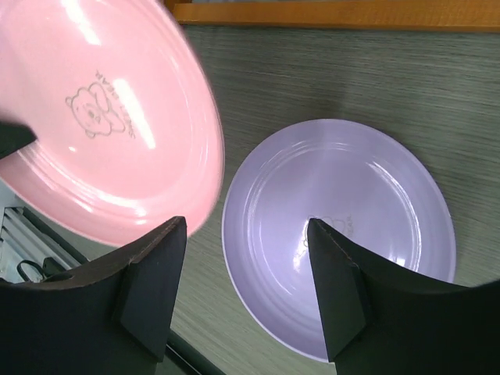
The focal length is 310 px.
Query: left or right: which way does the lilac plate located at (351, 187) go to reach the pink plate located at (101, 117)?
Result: Left.
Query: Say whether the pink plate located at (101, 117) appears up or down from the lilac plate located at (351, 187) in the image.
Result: Up.
